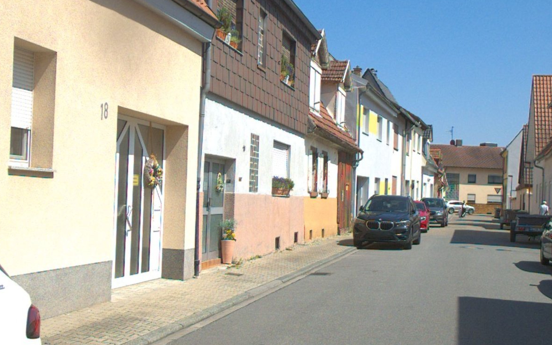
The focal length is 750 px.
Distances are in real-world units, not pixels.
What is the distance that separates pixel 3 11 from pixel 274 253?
38.8 ft

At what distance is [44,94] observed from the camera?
8527 mm

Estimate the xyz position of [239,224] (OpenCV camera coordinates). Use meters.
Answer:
(-0.77, 1.02, 15.65)

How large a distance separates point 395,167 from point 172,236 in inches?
1287

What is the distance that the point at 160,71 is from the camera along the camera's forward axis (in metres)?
11.4

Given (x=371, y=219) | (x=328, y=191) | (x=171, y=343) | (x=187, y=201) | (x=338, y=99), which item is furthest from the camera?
(x=338, y=99)

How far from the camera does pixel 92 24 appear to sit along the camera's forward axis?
9.22 meters

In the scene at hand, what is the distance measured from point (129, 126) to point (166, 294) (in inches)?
96.4

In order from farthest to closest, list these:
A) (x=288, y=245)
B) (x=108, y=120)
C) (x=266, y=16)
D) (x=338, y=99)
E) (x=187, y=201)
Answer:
1. (x=338, y=99)
2. (x=288, y=245)
3. (x=266, y=16)
4. (x=187, y=201)
5. (x=108, y=120)

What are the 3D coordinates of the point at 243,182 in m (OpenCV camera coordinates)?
(-0.70, 0.21, 16.10)

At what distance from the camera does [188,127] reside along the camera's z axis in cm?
1259

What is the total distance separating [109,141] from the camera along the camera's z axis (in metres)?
9.76

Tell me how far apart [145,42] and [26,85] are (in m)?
2.63

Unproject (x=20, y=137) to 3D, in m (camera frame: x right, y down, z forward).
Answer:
(-2.88, -0.38, 8.42)

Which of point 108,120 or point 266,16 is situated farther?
point 266,16

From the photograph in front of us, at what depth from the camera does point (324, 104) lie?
29.6m

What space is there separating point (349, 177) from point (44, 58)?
23.1 meters

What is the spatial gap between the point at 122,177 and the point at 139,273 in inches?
59.6

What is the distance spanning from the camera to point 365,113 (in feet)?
114

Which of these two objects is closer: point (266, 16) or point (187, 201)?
point (187, 201)

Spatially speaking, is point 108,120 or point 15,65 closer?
point 15,65

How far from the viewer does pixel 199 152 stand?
1308 cm

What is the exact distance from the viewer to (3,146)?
7.54m
